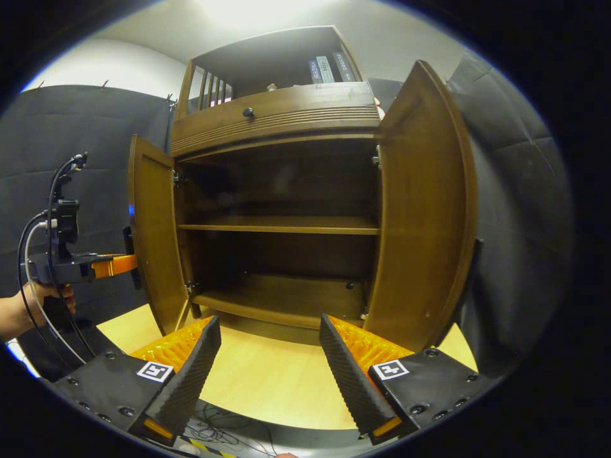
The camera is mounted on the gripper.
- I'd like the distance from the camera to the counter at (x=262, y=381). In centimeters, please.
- 35.1 cm
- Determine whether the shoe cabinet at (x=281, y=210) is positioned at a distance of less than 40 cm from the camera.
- No
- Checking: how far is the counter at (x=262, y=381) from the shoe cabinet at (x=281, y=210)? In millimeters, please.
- 693 mm
